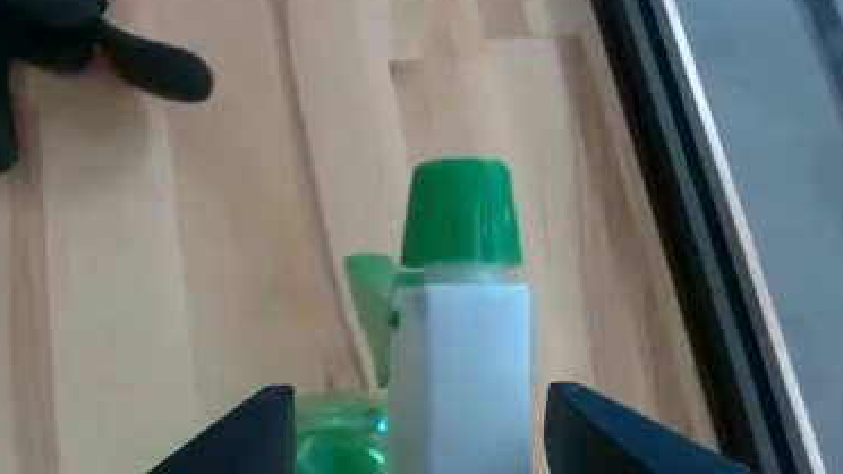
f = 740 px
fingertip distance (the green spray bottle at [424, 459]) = 0.3 inches
